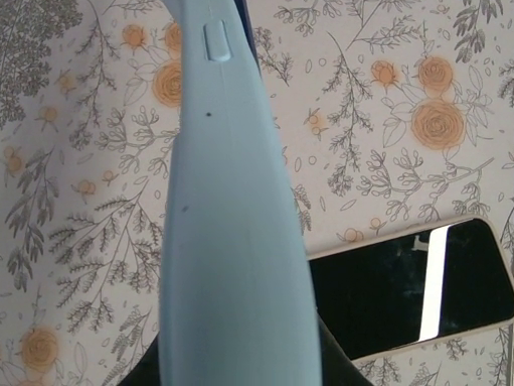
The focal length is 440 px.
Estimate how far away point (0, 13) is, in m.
0.37
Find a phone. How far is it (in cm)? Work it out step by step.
Location: (412, 289)
Endpoints: (401, 235), (427, 341)
Span in the image = sqrt((427 - 401)**2 + (341 - 235)**2) = 109 px
Physical span ~ 7.0 cm
Depth = focal length * physical span / span in the image = 440 * 7.0 / 109 = 28.3 cm
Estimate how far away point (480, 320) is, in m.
0.29
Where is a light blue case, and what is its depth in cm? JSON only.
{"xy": [228, 195], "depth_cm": 5.8}
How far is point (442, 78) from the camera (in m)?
0.34
